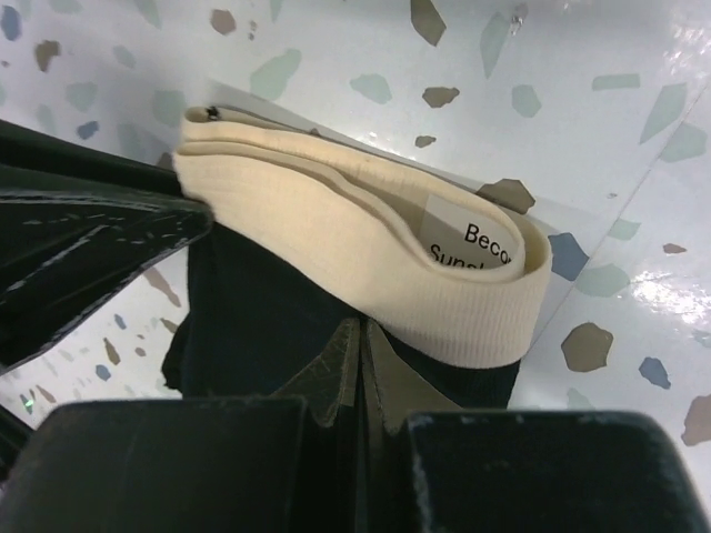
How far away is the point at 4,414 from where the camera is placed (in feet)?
1.247

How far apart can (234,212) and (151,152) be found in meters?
0.060

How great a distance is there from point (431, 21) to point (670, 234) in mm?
88

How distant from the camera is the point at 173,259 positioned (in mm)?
207

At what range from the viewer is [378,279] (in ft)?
0.432

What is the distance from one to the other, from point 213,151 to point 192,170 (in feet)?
0.033

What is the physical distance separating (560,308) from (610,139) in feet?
0.173

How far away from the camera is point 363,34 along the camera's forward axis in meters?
0.130

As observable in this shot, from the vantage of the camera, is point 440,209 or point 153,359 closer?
point 440,209

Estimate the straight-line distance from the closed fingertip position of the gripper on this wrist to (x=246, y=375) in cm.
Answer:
7.3

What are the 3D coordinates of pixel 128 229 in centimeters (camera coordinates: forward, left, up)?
(14.3, 7.8, 1.4)

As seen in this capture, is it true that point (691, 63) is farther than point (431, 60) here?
No

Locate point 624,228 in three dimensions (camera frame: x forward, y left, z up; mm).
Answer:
(122, -74, 13)

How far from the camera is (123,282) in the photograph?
0.498ft

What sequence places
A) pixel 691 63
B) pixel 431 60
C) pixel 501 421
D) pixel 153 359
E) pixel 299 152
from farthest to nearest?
pixel 153 359
pixel 299 152
pixel 431 60
pixel 691 63
pixel 501 421

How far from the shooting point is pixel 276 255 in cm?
16.4

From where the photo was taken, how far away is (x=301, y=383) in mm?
89

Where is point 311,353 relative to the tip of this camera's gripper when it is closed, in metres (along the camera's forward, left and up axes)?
(0.023, 0.019, -0.014)

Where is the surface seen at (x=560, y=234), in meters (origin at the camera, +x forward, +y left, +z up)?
(0.130, -0.059, 0.012)

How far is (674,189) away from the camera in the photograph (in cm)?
11.4

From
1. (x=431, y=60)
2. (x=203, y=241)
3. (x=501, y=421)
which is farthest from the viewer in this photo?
(x=203, y=241)

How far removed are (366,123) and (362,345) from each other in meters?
0.072

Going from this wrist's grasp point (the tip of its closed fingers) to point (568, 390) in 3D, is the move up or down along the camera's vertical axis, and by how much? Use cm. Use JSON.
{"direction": "down", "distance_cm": 2.2}

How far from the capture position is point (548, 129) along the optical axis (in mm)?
120

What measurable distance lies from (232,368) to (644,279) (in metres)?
0.163

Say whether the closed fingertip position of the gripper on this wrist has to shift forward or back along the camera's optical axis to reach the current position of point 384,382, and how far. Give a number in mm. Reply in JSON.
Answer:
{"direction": "back", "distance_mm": 60}

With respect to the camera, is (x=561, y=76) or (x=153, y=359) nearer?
(x=561, y=76)
